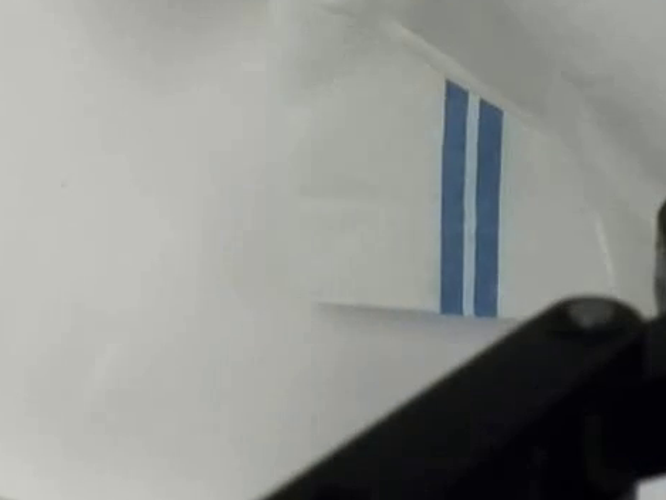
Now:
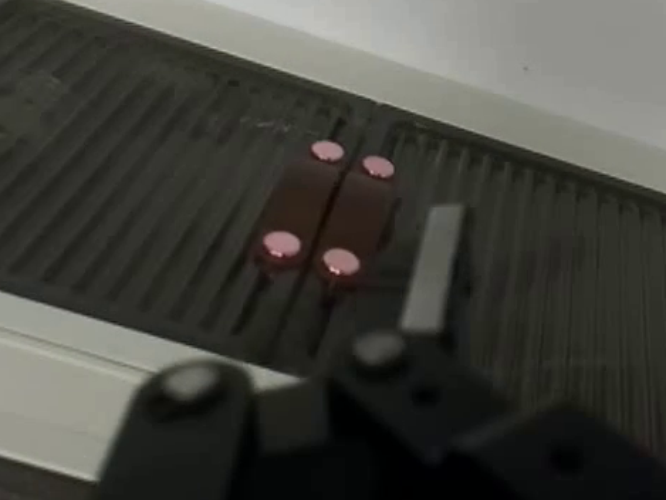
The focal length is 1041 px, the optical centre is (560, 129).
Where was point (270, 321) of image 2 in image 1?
out of view
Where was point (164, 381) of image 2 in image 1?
on the gripper
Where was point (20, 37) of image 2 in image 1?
out of view
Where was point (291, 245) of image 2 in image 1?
out of view
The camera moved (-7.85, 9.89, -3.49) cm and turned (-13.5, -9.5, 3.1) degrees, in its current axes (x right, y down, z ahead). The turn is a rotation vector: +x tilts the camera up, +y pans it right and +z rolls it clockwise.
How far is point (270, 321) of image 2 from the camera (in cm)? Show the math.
Same point in image 1: out of view, so can't triangulate
Estimated depth ≈ 38.5 cm
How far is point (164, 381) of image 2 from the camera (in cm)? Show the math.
Same point in image 1: it moves with the camera, so can't triangulate
Estimated depth ≈ 10.7 cm
